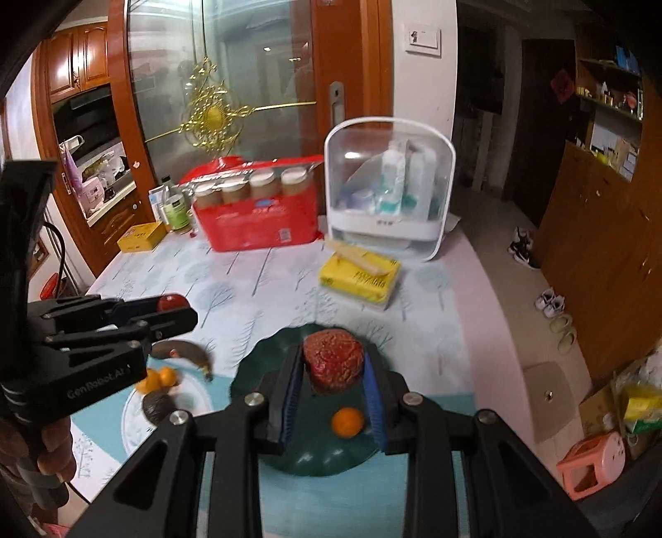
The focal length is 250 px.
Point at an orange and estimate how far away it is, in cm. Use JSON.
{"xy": [348, 421], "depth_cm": 27.8}
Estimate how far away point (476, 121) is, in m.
2.018
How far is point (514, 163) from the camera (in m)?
2.119
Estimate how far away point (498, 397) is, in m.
0.310
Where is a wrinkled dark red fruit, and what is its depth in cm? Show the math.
Pixel: (334, 355)
Opposite edges: (309, 367), (363, 352)
Size in the image = √((363 - 309)² + (367 - 352)²) = 56 px
Actual size ≈ 2.5 cm
Distance = focal length · actual size / size in the image = 250 · 2.5 / 56 = 11.2 cm
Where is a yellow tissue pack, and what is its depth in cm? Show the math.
Pixel: (343, 277)
Opposite edges: (326, 262), (395, 285)
Size in the image = √((395 - 326)² + (285 - 262)²) = 73 px
Actual size ≈ 13.5 cm
Distance = focal length · actual size / size in the image = 250 · 13.5 / 73 = 46.2 cm
